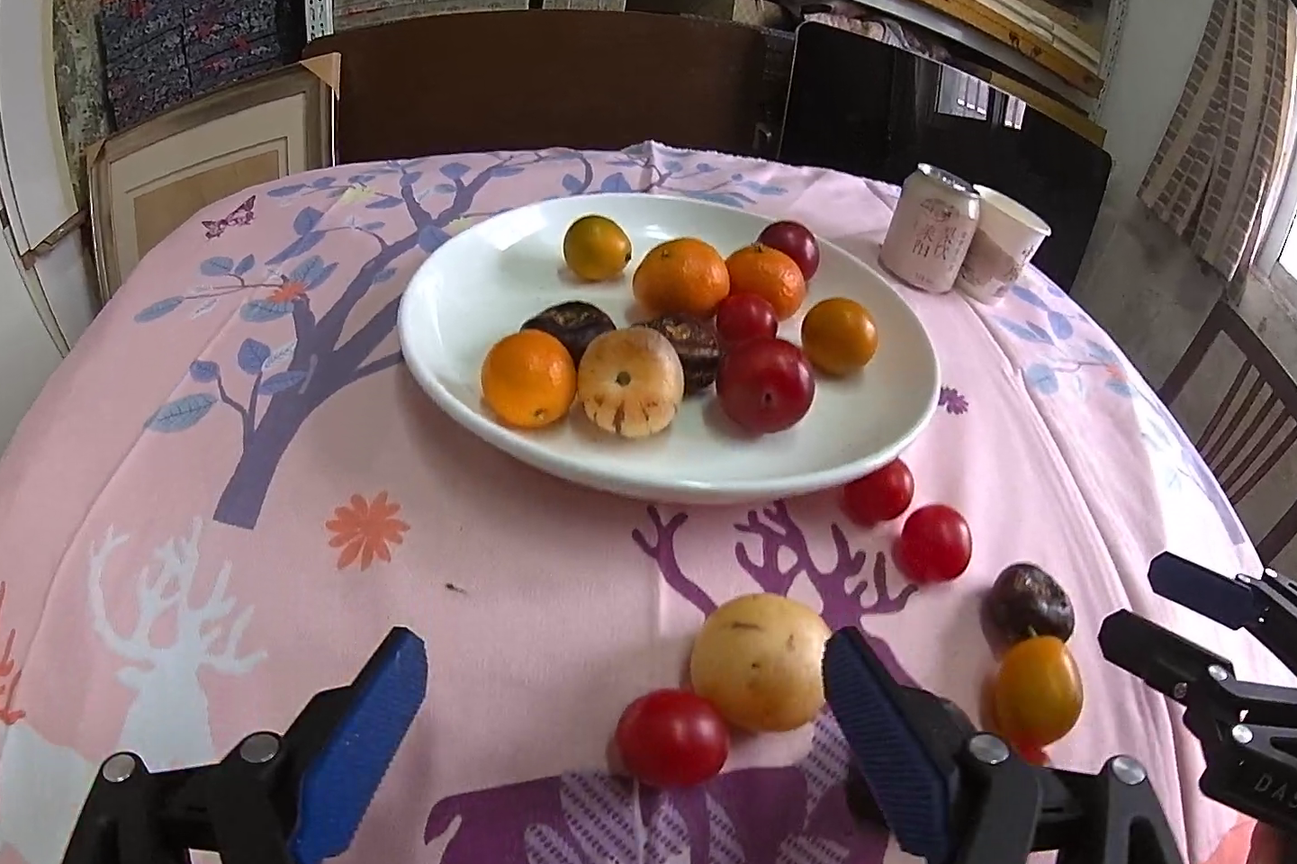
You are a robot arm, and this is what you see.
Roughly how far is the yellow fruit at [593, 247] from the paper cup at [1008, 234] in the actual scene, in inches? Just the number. 12.5
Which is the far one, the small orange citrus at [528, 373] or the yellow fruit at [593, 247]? yellow fruit
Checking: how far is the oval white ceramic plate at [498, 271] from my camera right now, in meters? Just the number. 0.280
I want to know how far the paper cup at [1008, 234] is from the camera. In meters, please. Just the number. 0.312
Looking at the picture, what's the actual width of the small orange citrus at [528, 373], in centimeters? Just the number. 3.4
